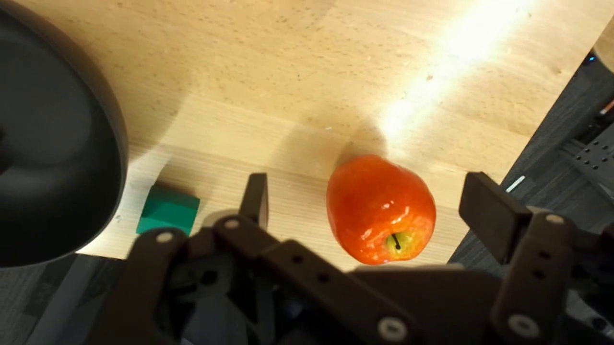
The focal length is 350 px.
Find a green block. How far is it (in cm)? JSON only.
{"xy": [171, 206], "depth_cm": 26.4}
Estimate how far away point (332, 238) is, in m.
0.339
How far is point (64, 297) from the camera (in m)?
1.058
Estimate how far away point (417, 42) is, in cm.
25.6
